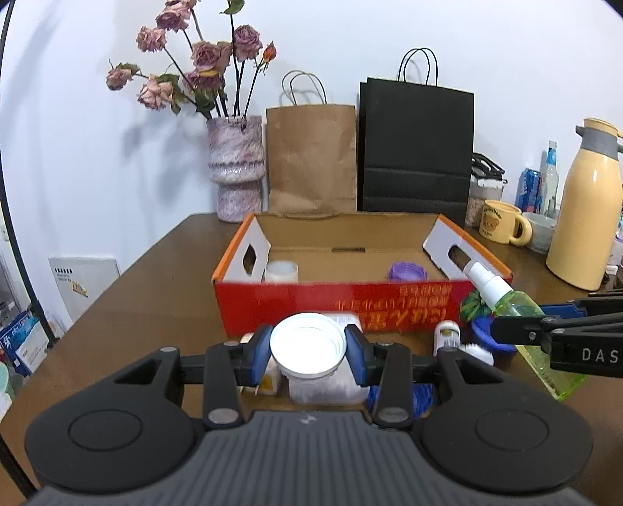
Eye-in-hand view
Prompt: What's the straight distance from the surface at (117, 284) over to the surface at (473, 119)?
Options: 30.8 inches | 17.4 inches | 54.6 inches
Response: 30.8 inches

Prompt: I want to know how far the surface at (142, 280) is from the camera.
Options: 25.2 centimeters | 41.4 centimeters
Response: 41.4 centimeters

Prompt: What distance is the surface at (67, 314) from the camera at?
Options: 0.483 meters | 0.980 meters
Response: 0.980 meters

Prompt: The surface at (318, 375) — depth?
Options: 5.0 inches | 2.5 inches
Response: 5.0 inches

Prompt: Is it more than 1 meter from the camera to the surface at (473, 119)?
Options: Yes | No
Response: No

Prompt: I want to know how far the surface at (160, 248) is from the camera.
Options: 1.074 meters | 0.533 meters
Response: 0.533 meters

